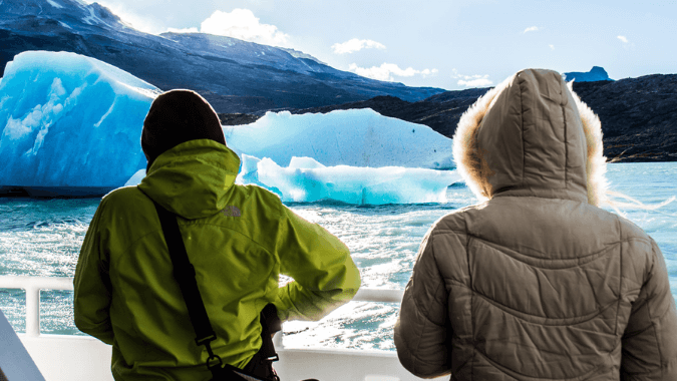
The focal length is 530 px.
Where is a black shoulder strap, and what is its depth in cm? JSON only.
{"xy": [186, 277], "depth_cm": 130.5}
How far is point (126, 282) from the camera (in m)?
1.356
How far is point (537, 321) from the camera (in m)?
1.246
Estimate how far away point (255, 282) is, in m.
1.389
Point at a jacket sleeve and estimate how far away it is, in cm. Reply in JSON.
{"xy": [93, 284], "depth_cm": 143.7}
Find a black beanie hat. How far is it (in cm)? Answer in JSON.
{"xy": [179, 122], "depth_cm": 137.1}
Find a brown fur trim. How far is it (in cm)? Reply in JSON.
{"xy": [481, 170], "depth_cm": 140.1}
